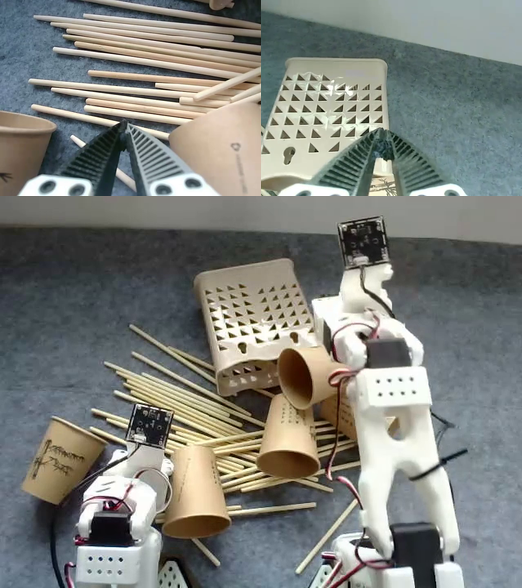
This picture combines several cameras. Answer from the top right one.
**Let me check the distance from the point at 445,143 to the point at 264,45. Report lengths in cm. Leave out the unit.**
38.0

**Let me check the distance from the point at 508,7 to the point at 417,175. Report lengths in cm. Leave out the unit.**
31.7

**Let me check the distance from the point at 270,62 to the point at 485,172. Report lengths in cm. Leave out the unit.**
40.7

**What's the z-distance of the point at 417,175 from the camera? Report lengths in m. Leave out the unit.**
0.084

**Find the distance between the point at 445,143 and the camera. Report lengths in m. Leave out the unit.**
0.287

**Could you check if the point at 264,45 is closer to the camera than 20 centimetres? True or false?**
False.

